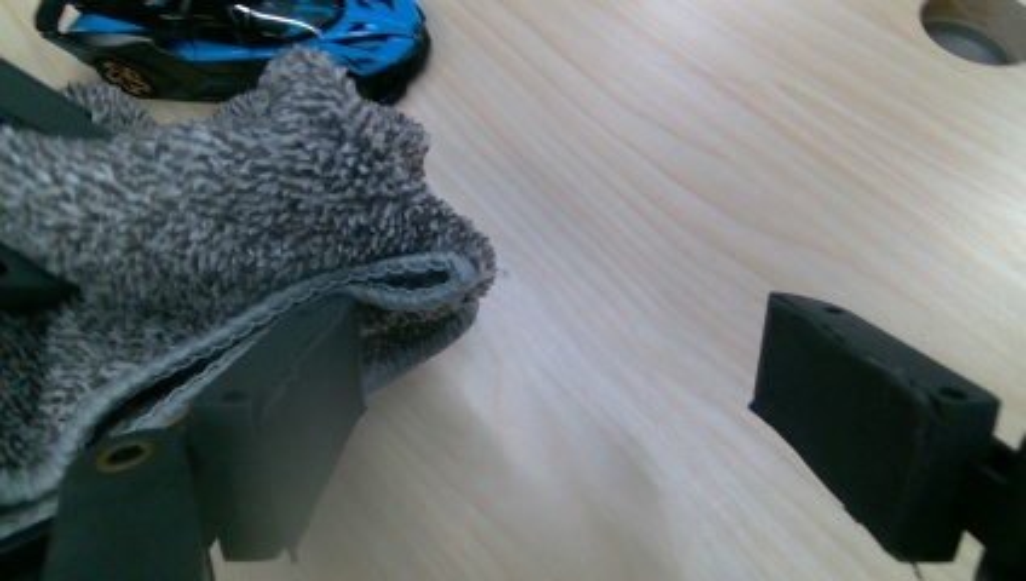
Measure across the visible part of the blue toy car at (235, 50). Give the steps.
Actual span ≈ 14.3 cm
Endpoints: (66, 50), (427, 50)
Span in pixels = 427 − 66 = 361 px
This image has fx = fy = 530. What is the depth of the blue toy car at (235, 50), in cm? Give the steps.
Distance from the camera = focal length × actual span ÷ span in pixels = 530 × 14.3 ÷ 361 = 21.0 cm
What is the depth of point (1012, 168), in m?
0.20
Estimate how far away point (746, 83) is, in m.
0.22
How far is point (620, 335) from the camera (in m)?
0.18
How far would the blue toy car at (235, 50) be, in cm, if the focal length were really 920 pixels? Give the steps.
Distance from the camera = focal length × actual span ÷ span in pixels = 920 × 14.3 ÷ 361 = 36.4 cm
